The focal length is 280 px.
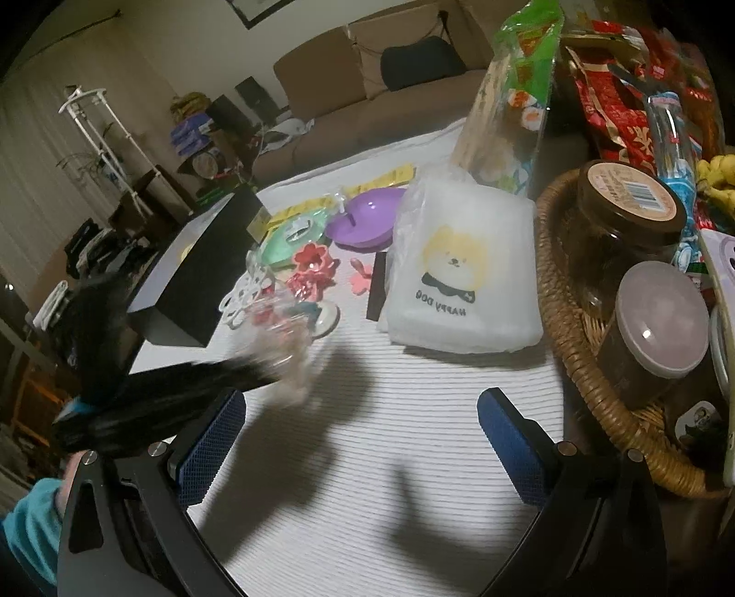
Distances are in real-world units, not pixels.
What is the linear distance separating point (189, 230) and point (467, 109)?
37.40 inches

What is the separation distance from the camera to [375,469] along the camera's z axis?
0.634 ft

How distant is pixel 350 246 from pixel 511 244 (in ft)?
0.839

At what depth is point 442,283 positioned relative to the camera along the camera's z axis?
191 millimetres

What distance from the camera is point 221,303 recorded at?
0.432 metres

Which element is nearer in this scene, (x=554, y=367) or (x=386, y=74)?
(x=554, y=367)

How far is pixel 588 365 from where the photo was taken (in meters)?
0.110

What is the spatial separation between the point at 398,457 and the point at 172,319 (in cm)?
36.0

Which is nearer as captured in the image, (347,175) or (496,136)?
(496,136)

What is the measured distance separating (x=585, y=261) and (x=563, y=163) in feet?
0.337

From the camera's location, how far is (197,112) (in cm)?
139.4

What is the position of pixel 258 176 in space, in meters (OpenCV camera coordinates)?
(-0.494, -0.623, 1.202)

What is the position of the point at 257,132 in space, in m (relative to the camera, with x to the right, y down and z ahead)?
(-0.543, -0.901, 1.204)

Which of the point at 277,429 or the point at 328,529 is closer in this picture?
the point at 328,529

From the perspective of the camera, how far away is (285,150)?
108.3 cm

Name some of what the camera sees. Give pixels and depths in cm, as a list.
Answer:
- black box [202,285]: 40.6 cm
- dog-print pouch [460,271]: 18.4 cm
- white-striped counter [414,391]: 22.3 cm

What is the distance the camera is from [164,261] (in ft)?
1.843

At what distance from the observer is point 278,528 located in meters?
0.185
